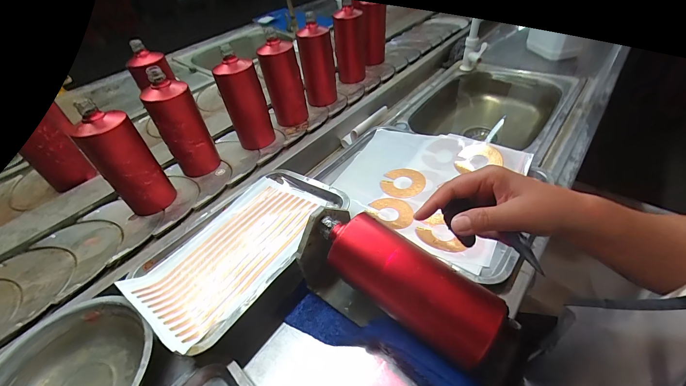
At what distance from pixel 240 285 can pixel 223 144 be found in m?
0.428

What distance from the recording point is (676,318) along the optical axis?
19.6cm

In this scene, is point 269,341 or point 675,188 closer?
point 269,341

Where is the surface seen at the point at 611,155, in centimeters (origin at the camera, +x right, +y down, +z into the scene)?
(113.5, -15.7, 127.4)

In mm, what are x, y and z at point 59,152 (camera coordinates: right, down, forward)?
(-565, -81, 601)

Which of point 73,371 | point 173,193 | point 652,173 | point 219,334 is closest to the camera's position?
point 219,334

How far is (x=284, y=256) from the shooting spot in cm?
43.0

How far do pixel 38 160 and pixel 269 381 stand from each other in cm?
64.0

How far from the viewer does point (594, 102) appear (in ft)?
2.310

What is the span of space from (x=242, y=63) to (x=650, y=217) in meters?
0.665

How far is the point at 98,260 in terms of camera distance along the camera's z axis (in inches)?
19.62

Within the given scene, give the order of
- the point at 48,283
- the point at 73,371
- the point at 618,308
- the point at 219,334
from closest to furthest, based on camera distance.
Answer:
the point at 618,308 → the point at 219,334 → the point at 73,371 → the point at 48,283

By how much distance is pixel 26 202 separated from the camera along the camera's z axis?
645 millimetres

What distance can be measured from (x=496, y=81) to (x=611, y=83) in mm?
289

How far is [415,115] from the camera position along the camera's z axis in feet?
2.568

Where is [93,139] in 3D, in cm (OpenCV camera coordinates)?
(-38.7, -8.3, 46.9)

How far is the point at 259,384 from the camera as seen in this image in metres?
0.354

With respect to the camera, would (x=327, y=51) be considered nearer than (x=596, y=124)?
No

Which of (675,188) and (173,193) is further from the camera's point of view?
(675,188)

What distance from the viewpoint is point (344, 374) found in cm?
35.3

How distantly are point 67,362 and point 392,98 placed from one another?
84.3 centimetres

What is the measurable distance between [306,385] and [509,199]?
0.302 meters

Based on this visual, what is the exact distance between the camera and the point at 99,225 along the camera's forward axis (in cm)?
56.4
